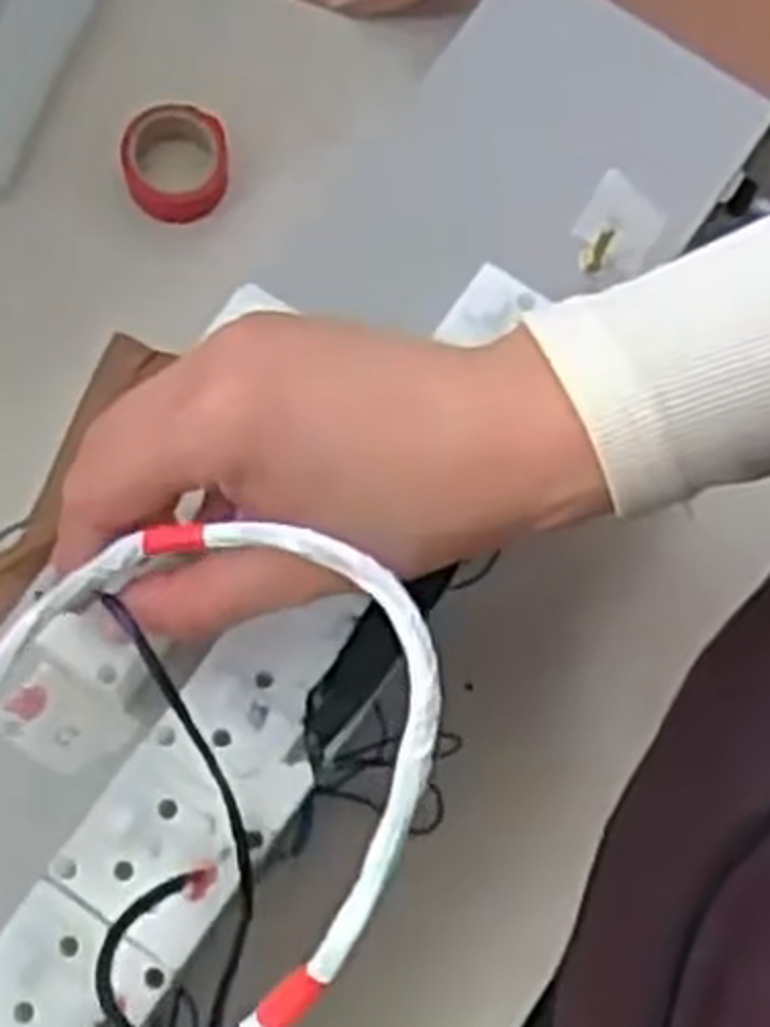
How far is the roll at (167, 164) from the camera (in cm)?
58.0
